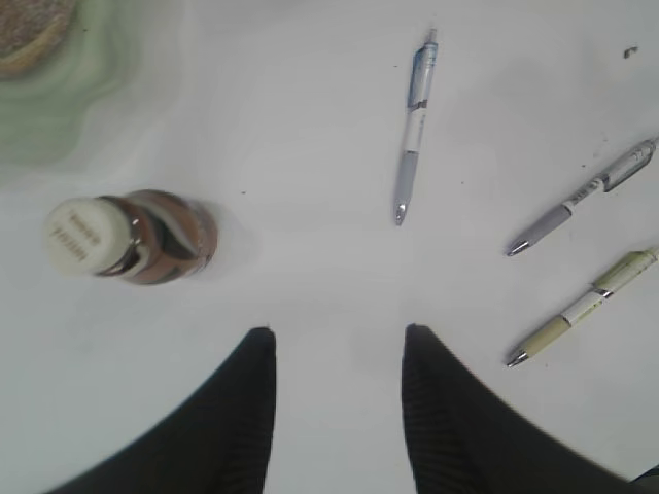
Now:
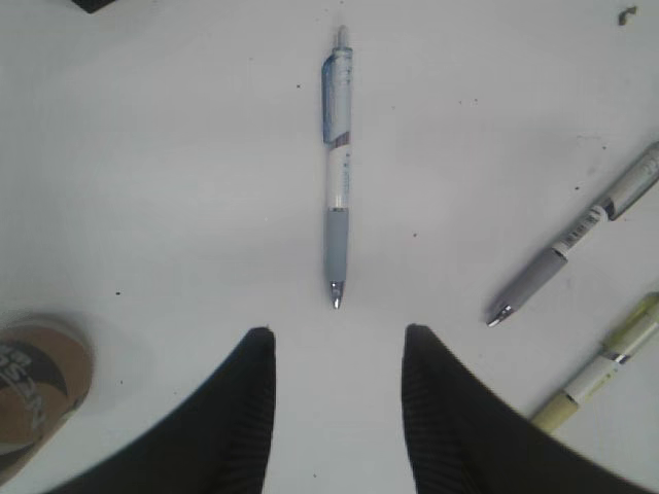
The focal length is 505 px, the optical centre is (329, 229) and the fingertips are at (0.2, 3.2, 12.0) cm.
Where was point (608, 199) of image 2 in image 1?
[605, 174]
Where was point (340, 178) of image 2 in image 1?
[415, 131]
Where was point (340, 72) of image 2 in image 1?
[427, 59]
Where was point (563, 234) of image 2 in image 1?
[572, 195]
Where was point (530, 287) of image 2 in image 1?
[543, 230]
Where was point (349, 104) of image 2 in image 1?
[430, 81]
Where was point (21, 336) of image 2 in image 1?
[172, 205]
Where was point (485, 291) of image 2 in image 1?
[508, 231]
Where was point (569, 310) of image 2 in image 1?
[570, 254]
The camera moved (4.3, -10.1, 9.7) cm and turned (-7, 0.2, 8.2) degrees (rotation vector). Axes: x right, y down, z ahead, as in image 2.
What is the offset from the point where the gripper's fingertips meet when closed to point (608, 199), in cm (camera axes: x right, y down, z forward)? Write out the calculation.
Match in image 1: (605, 174)
Lens distortion: small
Corrected for the turn = (605, 174) rotated by (7, -0.2, -8.2) degrees = (594, 71)
Disparity in y = 71 - 199 = -128 px
Pixels from centre = 71 - 229 = -158 px
Depth = (focal length * move down - pixels from centre * move ahead) / disparity = (505 * (-10.1) - (-158) * 9.7) / (-128) = (-5100.5 - (-1532.6)) / (-128) = -3567.9 / (-128) = 27.9 cm
Right of the camera ≈ 15.2 cm
Down from the camera ≈ -1.7 cm
From the fingertips = (right, down, depth) - fingertips = (15.2, -1.7, 27.9) - (0.2, 3.2, 12.0) = (15.0, -4.9, 15.9) cm
Would the fingertips close on that exact spot? no
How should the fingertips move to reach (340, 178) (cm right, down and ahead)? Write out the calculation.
Match in image 1: (415, 131)
Lens distortion: small
Corrected for the turn = (415, 131) rotated by (7, -0.2, -8.2) degrees = (396, 54)
Disparity in y = 54 - 178 = -124 px
Pixels from centre = 54 - 229 = -175 px
Depth = (focal length * move down - pixels from centre * move ahead) / disparity = (505 * (-10.1) - (-175) * 9.7) / (-124) = (-5100.5 - (-1697.5)) / (-124) = -3403 / (-124) = 27.4 cm
Right of the camera = (x - centre x) * depth / focal length = (340 - 329) * 27.4 / 505 = 0.6 cm
Down from the camera = (y - centre y) * depth / focal length = (178 - 229) * 27.4 / 505 = -2.8 cm
From the fingertips = (right, down, depth) - fingertips = (0.6, -2.8, 27.4) - (0.2, 3.2, 12.0) = (0.4, -6.0, 15.4) cm
Would the fingertips close on that exact spot? no
